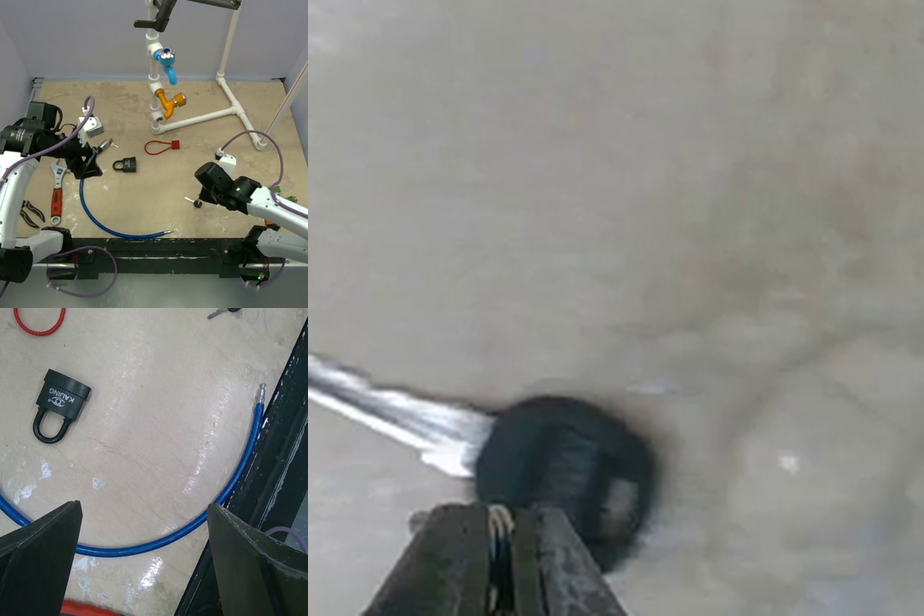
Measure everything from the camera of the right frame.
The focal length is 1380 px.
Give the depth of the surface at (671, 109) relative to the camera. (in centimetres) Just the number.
20.0
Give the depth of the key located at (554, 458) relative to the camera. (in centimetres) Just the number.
20.9
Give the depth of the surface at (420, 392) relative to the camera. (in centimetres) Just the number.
21.6
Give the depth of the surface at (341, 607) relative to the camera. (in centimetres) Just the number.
22.8
